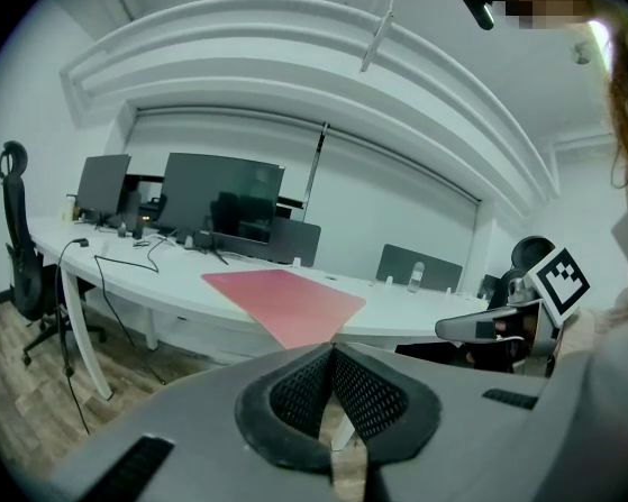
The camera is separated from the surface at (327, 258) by 123.3 cm.
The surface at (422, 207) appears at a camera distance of 128.3 cm.
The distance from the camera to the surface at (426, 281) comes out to 103.0 cm.
